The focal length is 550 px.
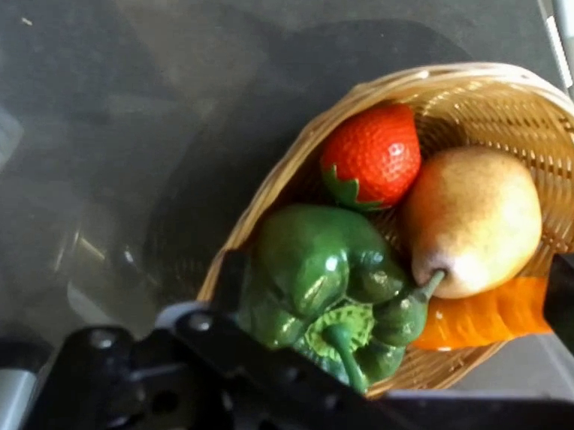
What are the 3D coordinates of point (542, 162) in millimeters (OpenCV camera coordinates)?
(117, -24, 249)

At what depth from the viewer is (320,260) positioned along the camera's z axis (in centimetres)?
21.7

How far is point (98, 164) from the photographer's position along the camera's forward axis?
0.27m

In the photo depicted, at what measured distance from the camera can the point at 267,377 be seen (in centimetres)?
9.1

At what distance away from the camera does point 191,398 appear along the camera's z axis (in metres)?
0.12

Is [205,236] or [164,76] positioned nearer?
[164,76]

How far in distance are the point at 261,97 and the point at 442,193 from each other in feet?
0.31

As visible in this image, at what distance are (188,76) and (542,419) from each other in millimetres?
206

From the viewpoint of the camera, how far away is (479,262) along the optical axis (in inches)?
8.37

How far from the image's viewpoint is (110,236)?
11.81 inches

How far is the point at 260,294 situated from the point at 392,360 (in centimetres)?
6.5

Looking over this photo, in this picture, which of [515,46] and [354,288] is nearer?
[354,288]

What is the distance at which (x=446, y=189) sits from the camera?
0.23 m

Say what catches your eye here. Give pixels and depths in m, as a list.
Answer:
- basket (562, 170): 0.240 m
- green pepper (317, 260): 0.217 m

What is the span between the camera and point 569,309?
14.6cm

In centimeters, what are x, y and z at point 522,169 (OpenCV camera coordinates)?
(10.1, -1.9, 23.4)

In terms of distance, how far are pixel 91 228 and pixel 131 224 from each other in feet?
0.07

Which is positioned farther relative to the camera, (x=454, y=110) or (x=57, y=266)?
(x=57, y=266)
